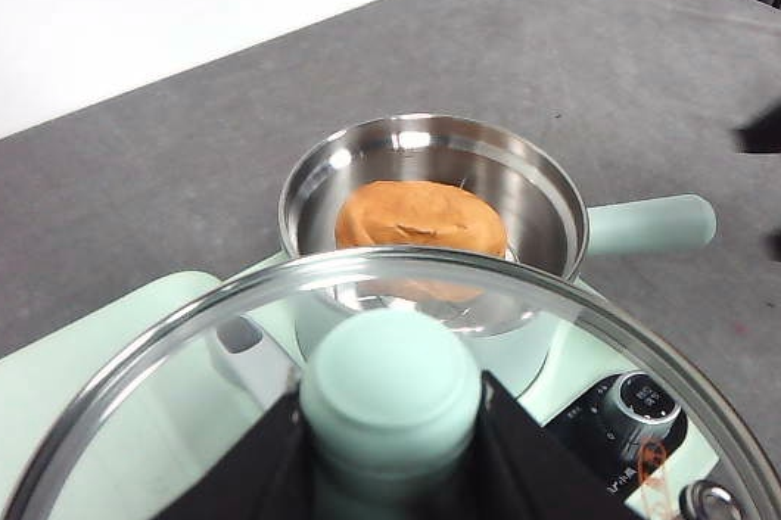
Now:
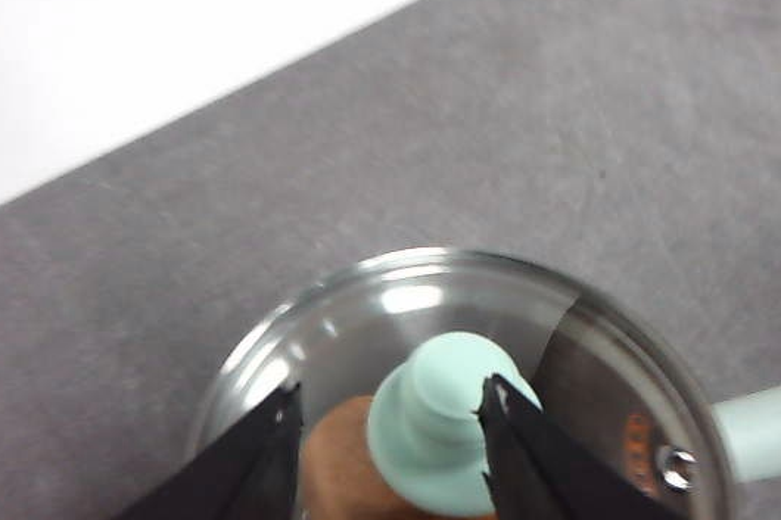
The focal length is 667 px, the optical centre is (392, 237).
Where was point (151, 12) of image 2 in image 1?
out of view
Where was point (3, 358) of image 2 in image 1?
[101, 204]
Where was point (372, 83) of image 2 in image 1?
[385, 41]
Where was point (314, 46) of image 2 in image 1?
[340, 10]
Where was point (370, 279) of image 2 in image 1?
[384, 119]
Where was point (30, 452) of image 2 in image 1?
[125, 261]
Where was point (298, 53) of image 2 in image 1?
[326, 15]
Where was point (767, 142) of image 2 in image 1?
[687, 102]
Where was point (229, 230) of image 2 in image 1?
[269, 134]
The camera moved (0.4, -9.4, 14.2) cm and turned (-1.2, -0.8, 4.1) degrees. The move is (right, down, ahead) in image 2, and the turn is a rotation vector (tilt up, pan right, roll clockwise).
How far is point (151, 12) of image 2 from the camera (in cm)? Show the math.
In image 1: out of view, so can't triangulate
Depth by eye ≈ 49.7 cm
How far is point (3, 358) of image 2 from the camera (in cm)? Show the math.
In image 1: (101, 204)
Lens distortion: small
Without the rotation = (101, 204) rotated by (1.2, 0.8, -4.1) degrees = (110, 211)
Shift in y = 211 - 358 = -147 px
Pixels from centre = 211 - 237 = -26 px
Depth = (focal length * move down - pixels from centre * move ahead) / shift = (667 * (-9.4) - (-26) * 14.2) / (-147) = (-6269.8 - (-369.2)) / (-147) = -5900.6 / (-147) = 40.1 cm
